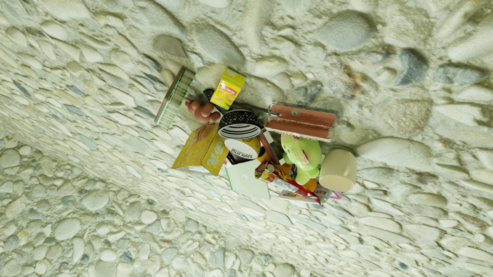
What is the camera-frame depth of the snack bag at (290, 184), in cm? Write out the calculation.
Edge pixels: (254, 171), (319, 198)
Real span across the view ≈ 22.1 cm
Apparent span = √((319 - 254)² + (198 - 171)²) = 70 px
Focal length ≈ 350 px
Depth = focal length · real span / apparent span = 350 · 22.1 / 70 = 110.5 cm
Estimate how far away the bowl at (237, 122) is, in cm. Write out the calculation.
Edge pixels: (218, 126), (262, 126)
Real span across the view ≈ 12.5 cm
Apparent span = 262 - 218 = 44 px
Depth = focal length · real span / apparent span = 350 · 12.5 / 44 = 99.4 cm
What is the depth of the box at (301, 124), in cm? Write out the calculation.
Edge pixels: (268, 113), (335, 126)
Real span across the view ≈ 17.3 cm
Apparent span = √((335 - 268)² + (126 - 113)²) = 68 px
Depth = focal length · real span / apparent span = 350 · 17.3 / 68 = 89.0 cm
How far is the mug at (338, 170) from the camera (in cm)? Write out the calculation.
Edge pixels: (337, 149), (337, 191)
Real span across the view ≈ 11.8 cm
Apparent span = 191 - 149 = 42 px
Depth = focal length · real span / apparent span = 350 · 11.8 / 42 = 98.3 cm
